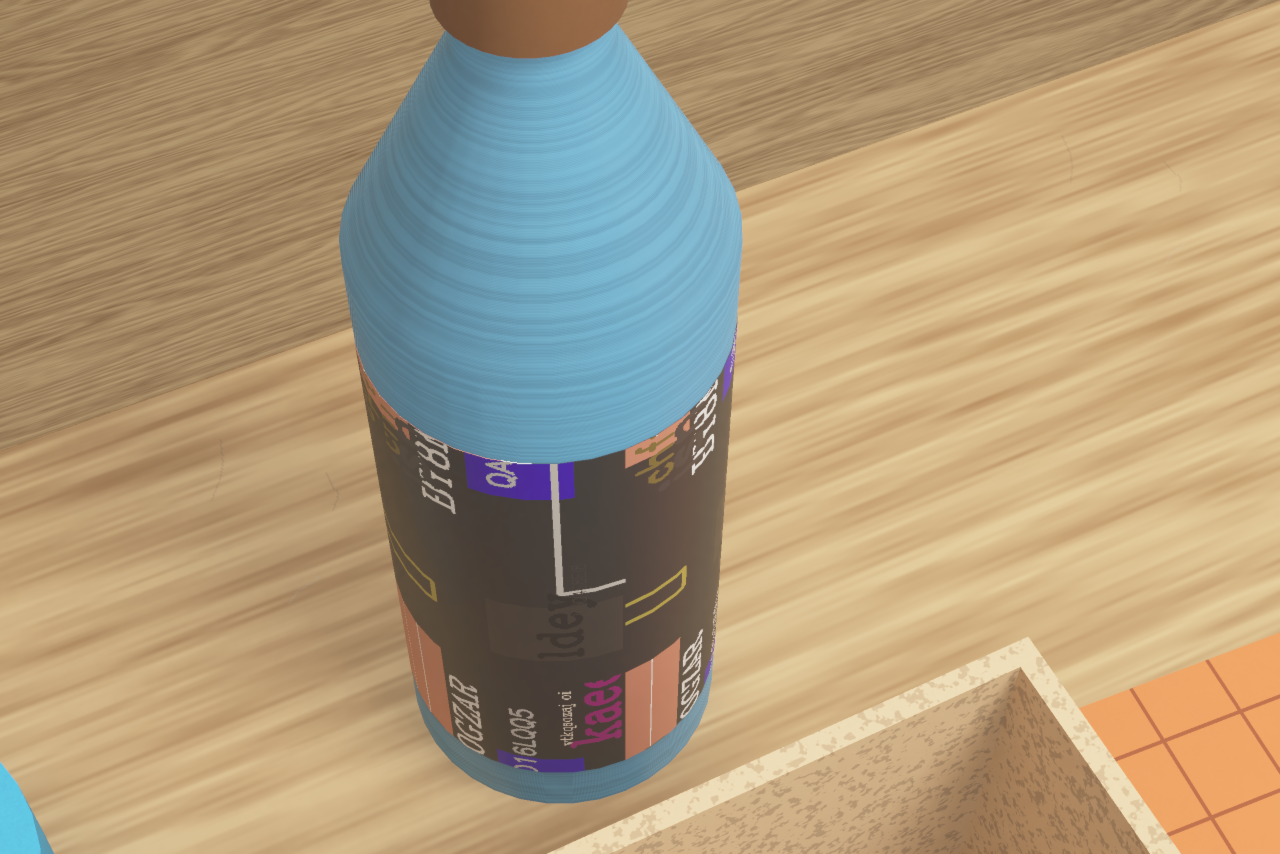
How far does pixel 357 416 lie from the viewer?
50.1 cm

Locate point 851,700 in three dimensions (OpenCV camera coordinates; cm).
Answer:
(4.8, 6.2, 45.4)

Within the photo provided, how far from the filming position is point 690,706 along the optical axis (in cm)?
43.4

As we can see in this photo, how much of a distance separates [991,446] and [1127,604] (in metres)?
0.053

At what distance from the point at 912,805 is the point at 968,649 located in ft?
0.394

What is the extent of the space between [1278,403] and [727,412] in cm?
20.3

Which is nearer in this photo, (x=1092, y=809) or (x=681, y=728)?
(x=1092, y=809)

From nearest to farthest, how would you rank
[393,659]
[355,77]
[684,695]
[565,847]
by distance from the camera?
[565,847] < [684,695] < [393,659] < [355,77]

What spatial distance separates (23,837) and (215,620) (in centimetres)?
7.6

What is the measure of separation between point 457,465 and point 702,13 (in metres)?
1.569

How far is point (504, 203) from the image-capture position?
0.998 ft

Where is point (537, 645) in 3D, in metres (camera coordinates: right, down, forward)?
(-0.020, 0.042, 0.383)

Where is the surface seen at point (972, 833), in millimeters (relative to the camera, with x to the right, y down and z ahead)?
(62, 75, 369)

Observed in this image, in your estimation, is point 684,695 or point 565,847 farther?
point 684,695

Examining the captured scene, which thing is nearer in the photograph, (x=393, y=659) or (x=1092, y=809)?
(x=1092, y=809)

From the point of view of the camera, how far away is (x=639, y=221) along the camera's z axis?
311 millimetres

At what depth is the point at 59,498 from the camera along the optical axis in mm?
486

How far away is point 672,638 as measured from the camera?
40.0 cm

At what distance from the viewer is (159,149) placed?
1748 mm

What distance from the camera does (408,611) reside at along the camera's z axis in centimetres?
40.7

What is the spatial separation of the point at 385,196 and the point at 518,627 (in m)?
0.097

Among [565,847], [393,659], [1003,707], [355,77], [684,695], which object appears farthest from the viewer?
[355,77]

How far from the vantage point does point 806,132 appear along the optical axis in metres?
1.765
